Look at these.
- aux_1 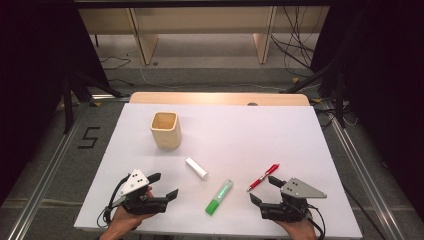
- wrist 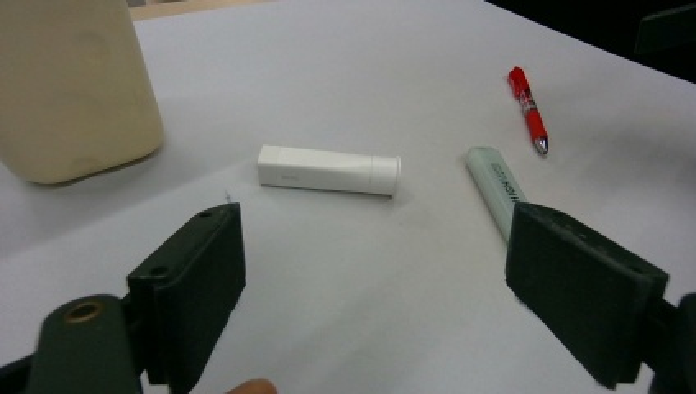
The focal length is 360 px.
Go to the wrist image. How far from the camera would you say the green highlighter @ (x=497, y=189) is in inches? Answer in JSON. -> {"result_in": 9.3}
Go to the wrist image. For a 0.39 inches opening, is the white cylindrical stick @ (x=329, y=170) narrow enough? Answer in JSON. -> {"result": false}
